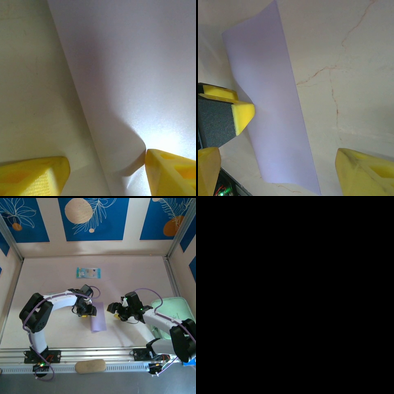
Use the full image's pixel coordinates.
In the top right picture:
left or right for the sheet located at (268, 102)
Left
